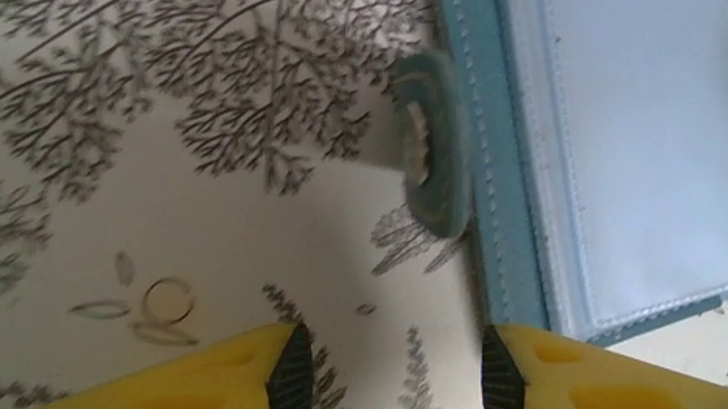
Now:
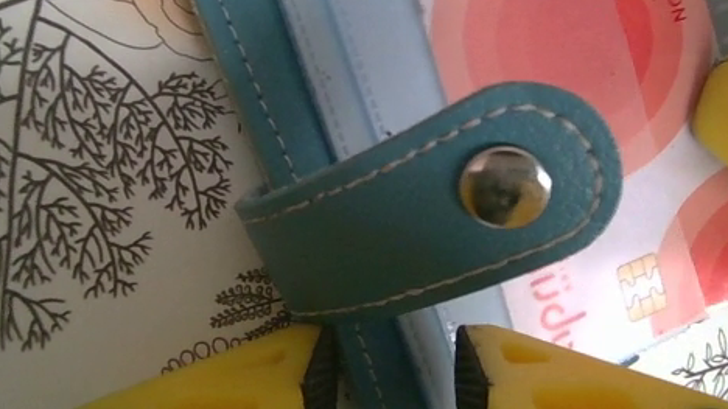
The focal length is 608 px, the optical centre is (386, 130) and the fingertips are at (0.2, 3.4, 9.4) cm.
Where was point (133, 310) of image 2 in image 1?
[357, 172]
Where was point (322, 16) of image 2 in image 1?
out of view
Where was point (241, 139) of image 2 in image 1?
[435, 43]
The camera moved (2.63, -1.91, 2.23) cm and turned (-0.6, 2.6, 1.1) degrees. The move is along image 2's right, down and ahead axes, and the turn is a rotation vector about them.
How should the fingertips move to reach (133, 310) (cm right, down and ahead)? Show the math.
In image 1: (357, 172)
Lens distortion: small
With the camera's turn undone = (357, 172) rotated by (0.6, -2.6, -1.1) degrees = (330, 167)
Parallax in x = 330 - 133 = 197 px
Pixels from centre = 330 - 386 = -56 px
Depth = (focal length · move right - pixels from centre · move ahead) / parallax = (608 · 2.63 - (-56) · 2.23) / 197 = (1599.04 - (-124.88)) / 197 = 1723.92 / 197 = 8.8 cm
Right of the camera = (x - centre x) · depth / focal length = (133 - 386) · 8.8 / 608 = -3.7 cm
Down from the camera = (y - centre y) · depth / focal length = (310 - 130) · 8.8 / 608 = 2.6 cm
Offset = (right, down, depth) - fingertips = (-3.7, 2.6, 8.8) - (0.2, 3.4, 9.4) = (-3.9, -0.8, -0.6) cm
Between the fingers? maybe
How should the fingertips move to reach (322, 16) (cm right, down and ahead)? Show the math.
In image 1: out of view, so can't triangulate
Estimated depth ≈ 9.1 cm
Right of the camera = (x - centre x) · depth / focal length = (322 - 386) · 9.1 / 608 = -1.0 cm
Down from the camera = (y - centre y) · depth / focal length = (16 - 130) · 9.1 / 608 = -1.7 cm
Offset = (right, down, depth) - fingertips = (-1.0, -1.7, 9.1) - (0.2, 3.4, 9.4) = (-1.2, -5.1, -0.3) cm
Between the fingers? no
